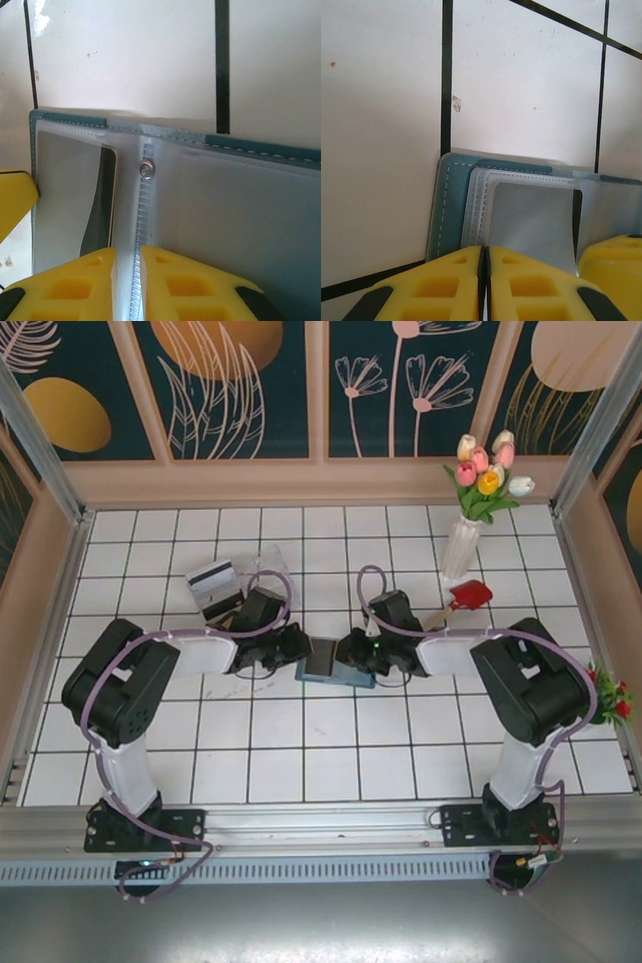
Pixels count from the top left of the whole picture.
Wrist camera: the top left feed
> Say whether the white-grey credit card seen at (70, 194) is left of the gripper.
Yes
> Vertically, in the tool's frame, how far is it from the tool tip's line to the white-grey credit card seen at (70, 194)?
Up 0.3 cm
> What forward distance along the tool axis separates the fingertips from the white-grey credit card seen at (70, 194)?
Approximately 3.8 cm
